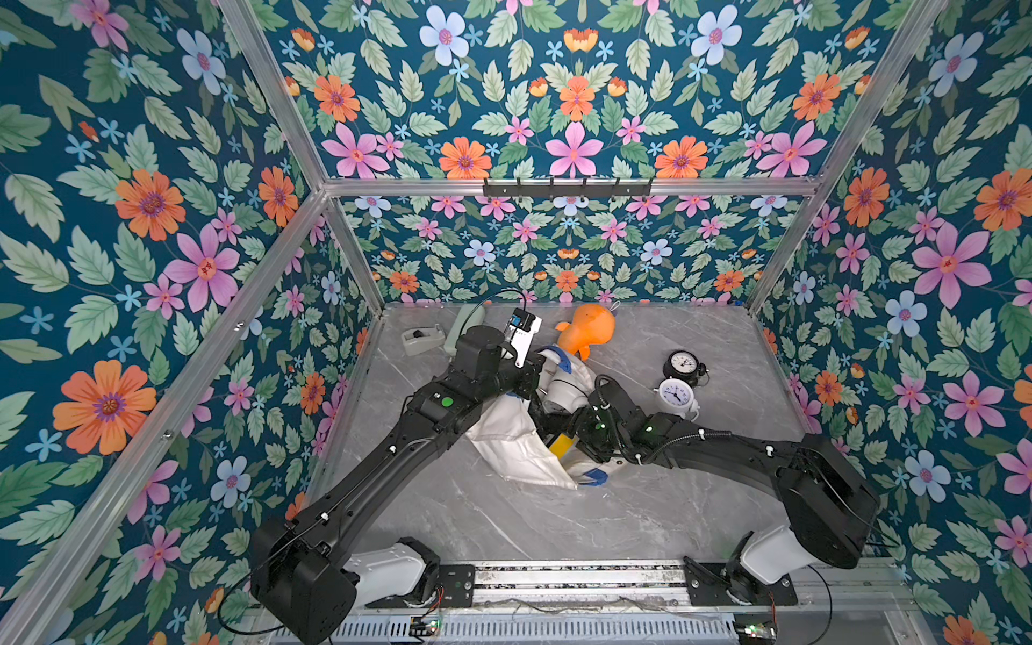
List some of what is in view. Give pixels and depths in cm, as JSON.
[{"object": "small black alarm clock", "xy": [682, 364], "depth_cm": 105.1}, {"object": "small white grey device", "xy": [413, 339], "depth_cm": 109.6}, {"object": "aluminium base rail", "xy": [564, 584], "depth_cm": 77.3}, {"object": "black hook rail", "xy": [618, 189], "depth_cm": 93.6}]
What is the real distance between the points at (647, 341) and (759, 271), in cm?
39.9
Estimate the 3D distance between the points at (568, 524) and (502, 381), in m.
0.400
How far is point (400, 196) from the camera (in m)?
0.986
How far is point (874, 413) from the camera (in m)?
0.830
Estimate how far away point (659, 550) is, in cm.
80.4
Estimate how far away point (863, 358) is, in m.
0.857
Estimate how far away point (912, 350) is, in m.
0.739
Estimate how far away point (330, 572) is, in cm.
39.9
